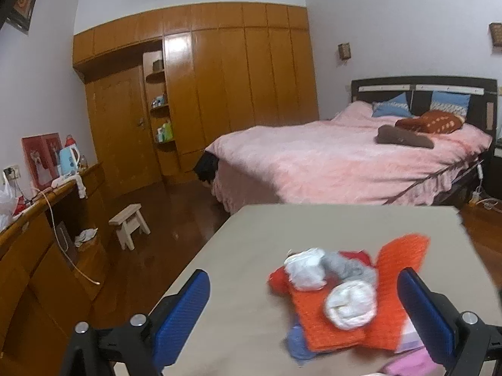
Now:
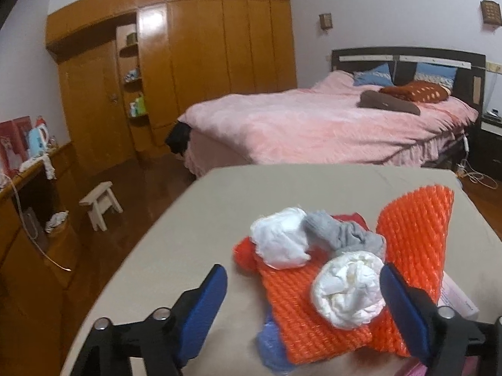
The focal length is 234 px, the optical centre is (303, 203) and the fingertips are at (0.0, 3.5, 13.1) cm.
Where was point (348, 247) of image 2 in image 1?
[350, 277]
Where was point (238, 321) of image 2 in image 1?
[272, 327]
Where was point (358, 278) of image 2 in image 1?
[353, 297]
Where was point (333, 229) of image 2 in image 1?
[340, 265]
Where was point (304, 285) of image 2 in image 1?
[320, 301]
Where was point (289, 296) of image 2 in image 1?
[310, 309]
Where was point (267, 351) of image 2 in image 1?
[293, 345]
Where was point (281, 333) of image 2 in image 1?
[304, 332]
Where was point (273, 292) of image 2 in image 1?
[299, 306]
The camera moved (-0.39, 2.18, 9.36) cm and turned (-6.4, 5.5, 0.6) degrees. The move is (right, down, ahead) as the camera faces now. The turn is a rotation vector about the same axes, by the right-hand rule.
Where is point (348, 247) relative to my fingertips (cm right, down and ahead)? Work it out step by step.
Match in image 1: (350, 277)
Lens distortion: too large to triangulate
Depth by eye ~ 17.6 cm
Right of the camera = (x - centre x) * depth / focal length = (348 - 303) * 17.6 / 234 = 3.4 cm
Down from the camera = (y - centre y) * depth / focal length = (247 - 203) * 17.6 / 234 = 3.3 cm
Offset = (right, down, depth) - fingertips = (3.4, 3.3, 17.6) - (0.0, 3.5, 13.1) = (3.4, -0.2, 4.5) cm
Between the fingers? no
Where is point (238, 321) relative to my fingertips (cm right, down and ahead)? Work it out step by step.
Match in image 1: (272, 327)
Lens distortion: too large to triangulate
Depth by eye ~ 20.0 cm
Right of the camera ~ -6.3 cm
Down from the camera ~ 11.5 cm
Offset = (right, down, depth) - fingertips = (-6.3, 11.5, 20.0) - (0.0, 3.5, 13.1) = (-6.3, 8.0, 6.9) cm
Between the fingers? no
